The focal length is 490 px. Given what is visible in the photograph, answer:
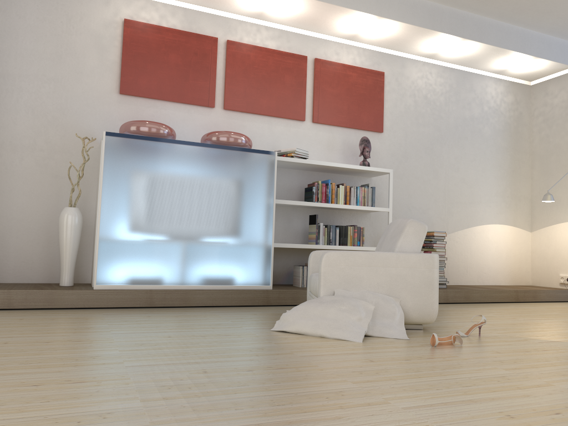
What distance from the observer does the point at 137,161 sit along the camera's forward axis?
4463mm

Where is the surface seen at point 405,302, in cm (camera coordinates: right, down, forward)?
(89, 66, 361)

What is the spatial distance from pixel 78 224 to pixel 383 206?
11.9ft

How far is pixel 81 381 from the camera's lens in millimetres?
2028

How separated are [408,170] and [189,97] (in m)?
2.98

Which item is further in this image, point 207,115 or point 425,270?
point 207,115

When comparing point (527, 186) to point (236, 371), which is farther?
point (527, 186)

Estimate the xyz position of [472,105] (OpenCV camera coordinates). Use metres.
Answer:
(2.69, -1.53, 6.99)

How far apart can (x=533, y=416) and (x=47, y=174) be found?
4525 mm

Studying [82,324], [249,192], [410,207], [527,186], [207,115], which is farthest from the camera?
[527,186]

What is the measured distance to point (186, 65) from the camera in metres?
5.35

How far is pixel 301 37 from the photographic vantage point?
5.96 m

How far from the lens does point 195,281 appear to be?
462cm

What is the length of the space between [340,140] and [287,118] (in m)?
0.76

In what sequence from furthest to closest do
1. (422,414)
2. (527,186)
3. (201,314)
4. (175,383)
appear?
(527,186) > (201,314) > (175,383) > (422,414)

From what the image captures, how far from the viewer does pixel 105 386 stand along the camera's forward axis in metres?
1.98

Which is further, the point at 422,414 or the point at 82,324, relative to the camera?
the point at 82,324

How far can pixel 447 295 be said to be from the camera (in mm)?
5746

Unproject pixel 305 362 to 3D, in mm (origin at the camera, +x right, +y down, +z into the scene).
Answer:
(109, 765, 2517)

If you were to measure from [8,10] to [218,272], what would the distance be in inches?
127

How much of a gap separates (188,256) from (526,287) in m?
4.74

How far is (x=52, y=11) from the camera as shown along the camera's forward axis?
488 cm

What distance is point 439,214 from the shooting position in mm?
6655
